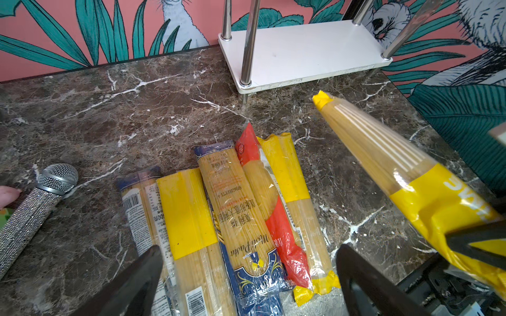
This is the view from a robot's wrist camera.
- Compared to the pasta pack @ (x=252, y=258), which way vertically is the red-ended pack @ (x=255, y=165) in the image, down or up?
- up
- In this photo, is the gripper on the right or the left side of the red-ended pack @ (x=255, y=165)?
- left
